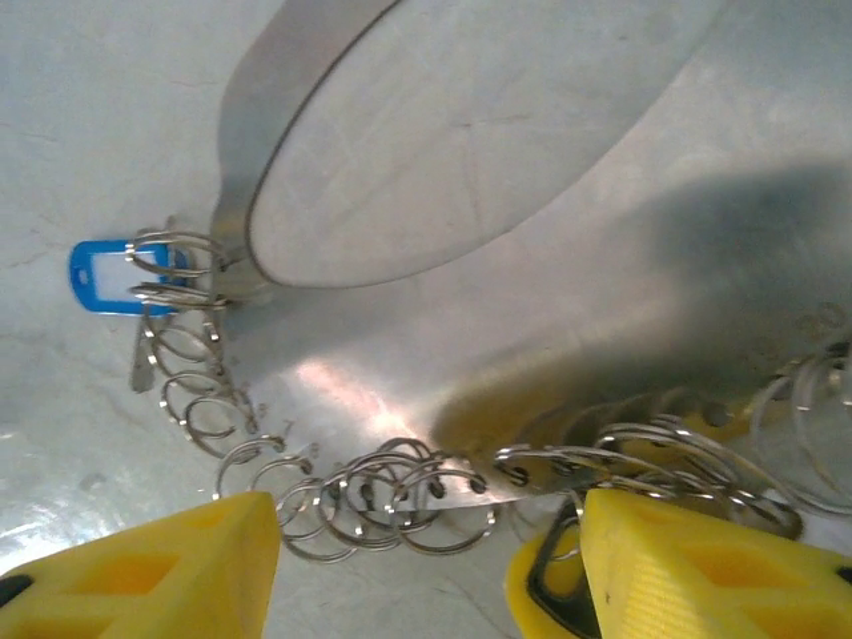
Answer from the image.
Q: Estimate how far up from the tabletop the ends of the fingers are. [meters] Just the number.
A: 0.024
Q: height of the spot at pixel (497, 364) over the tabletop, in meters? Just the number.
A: 0.000
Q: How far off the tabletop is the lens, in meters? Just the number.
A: 0.100
